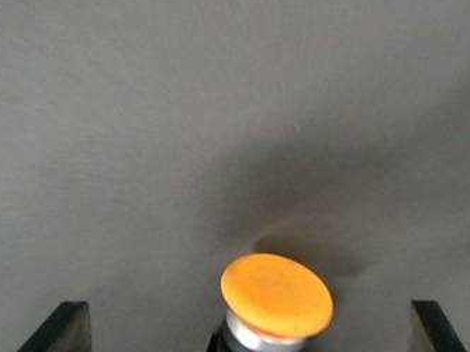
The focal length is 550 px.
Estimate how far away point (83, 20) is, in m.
0.18
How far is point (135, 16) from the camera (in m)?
0.18
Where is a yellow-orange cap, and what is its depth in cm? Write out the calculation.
Location: (273, 292)
Edges: (223, 295), (331, 295)
Size in the image = 331 − 223 = 108 px
Physical size ≈ 3.7 cm
Depth = focal length × physical size / size in the image = 550 × 3.7 / 108 = 18.8 cm
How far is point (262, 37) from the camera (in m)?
0.18
